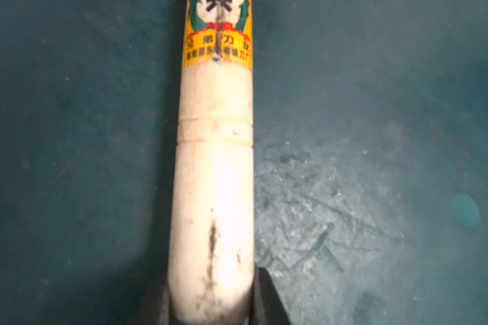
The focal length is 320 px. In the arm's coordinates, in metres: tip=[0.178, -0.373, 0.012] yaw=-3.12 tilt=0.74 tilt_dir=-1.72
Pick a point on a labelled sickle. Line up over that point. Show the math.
Labelled sickle: pixel (215, 133)
Where the gripper would land: (208, 293)
Offset right in the image: about -0.001 m
Offset up in the image: about 0.041 m
Image right, in the arm's axes = (cos(yaw), sin(yaw)) = (cos(-3.12), sin(-3.12)) = (-1.000, -0.022)
Image up, in the arm's axes = (-sin(yaw), cos(yaw)) = (0.022, -1.000)
Move = offset right * image right + offset up * image up = -0.001 * (-1.000, -0.022) + 0.041 * (0.022, -1.000) = (0.002, -0.041) m
Goal = tip + move = (0.178, -0.373) + (0.002, -0.041) = (0.180, -0.414) m
Length of the move = sqrt(0.002^2 + (-0.041)^2) = 0.041 m
Lined up to begin with (within 0.02 m)? 0.041 >= 0.02, so no
